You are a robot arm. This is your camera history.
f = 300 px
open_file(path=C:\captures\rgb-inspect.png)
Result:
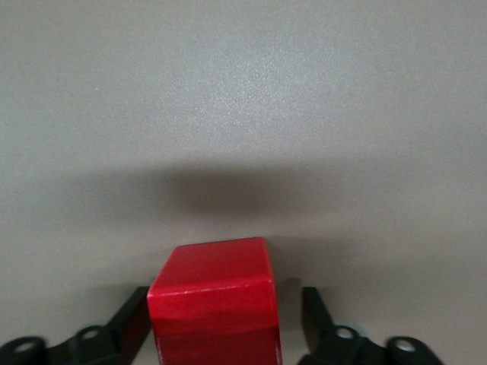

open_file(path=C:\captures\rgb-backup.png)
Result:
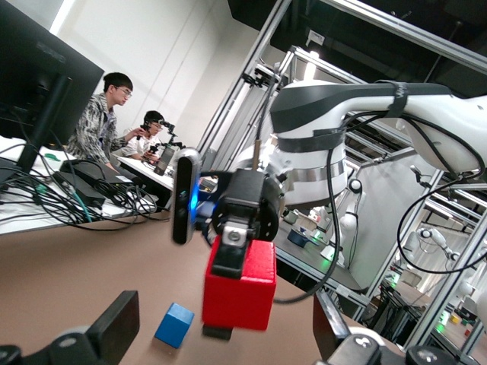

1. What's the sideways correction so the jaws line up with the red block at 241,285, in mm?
7 millimeters to the right
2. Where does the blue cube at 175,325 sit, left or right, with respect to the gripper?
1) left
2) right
1) left
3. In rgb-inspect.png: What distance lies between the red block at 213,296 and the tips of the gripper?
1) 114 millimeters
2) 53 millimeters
2) 53 millimeters
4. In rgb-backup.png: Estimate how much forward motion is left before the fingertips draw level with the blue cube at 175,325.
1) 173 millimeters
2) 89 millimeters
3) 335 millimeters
3) 335 millimeters
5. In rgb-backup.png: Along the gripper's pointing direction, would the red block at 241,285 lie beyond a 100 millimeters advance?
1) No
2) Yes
1) No
